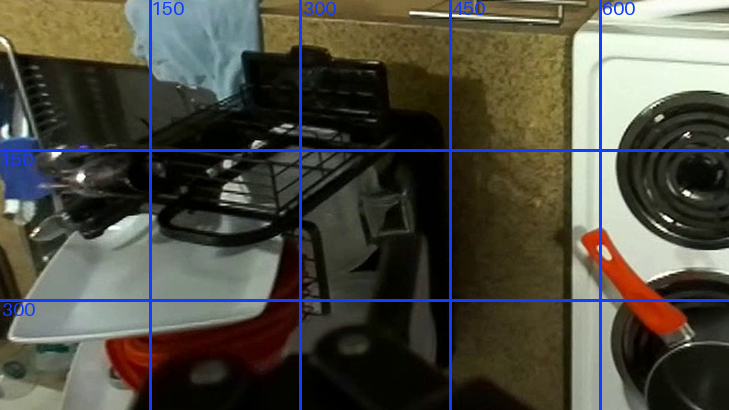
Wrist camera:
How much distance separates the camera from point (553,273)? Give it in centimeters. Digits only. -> 102.9
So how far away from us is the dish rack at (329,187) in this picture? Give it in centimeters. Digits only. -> 83.0
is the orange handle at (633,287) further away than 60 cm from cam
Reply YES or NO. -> YES
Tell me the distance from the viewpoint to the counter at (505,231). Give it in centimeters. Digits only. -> 103.7
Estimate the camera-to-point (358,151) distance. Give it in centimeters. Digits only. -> 91.4
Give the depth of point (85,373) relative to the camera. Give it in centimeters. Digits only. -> 83.0
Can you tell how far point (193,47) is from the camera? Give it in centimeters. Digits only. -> 113.5
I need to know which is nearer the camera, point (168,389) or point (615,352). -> point (168,389)
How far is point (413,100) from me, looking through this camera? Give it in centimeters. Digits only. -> 102.0
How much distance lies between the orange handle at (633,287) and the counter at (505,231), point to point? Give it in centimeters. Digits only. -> 23.9
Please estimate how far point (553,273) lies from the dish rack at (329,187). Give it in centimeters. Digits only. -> 35.7
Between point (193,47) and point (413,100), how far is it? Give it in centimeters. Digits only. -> 31.7
